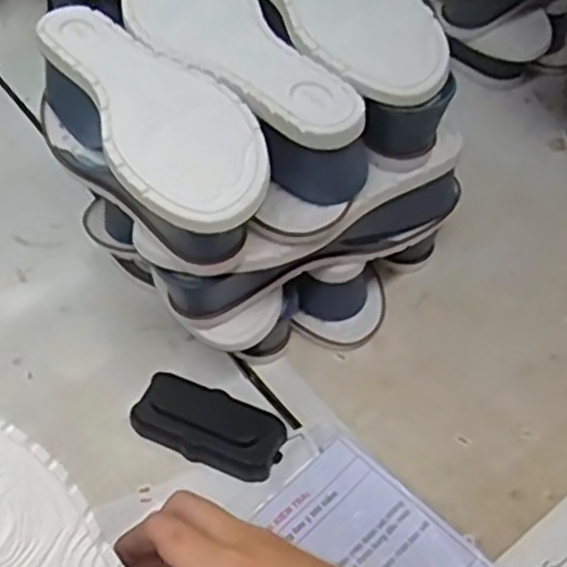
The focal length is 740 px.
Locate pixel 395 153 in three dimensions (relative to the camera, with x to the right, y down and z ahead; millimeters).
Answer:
(75, -88, 516)

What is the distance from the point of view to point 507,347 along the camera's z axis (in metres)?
0.597

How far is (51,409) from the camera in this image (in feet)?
1.824

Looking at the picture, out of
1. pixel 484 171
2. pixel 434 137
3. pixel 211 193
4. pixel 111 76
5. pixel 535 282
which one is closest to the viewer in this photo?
pixel 211 193

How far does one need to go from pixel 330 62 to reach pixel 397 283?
0.706 feet

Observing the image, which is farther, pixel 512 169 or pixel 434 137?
pixel 512 169

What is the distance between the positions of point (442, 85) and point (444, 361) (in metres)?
0.211

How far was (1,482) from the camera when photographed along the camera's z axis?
1.037 ft

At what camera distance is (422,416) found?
546mm

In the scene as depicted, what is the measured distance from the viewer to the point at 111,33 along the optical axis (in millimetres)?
510

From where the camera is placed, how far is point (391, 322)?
0.605m

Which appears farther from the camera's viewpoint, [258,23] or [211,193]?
[258,23]

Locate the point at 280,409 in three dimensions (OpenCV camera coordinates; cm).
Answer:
(-0.3, 9.4, 55.7)

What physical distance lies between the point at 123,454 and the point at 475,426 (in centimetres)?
25.5

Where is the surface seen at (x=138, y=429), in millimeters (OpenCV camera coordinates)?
(-106, 106, 535)

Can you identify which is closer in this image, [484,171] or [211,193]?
[211,193]

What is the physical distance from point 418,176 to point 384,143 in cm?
4.1

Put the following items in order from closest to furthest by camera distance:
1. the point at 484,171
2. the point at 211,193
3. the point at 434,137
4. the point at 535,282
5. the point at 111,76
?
the point at 211,193
the point at 111,76
the point at 434,137
the point at 535,282
the point at 484,171

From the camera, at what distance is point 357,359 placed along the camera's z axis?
23.04 inches

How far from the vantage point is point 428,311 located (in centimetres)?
61.3

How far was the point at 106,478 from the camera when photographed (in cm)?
52.2

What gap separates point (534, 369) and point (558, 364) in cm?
1.9

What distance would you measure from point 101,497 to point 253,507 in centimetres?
10.7
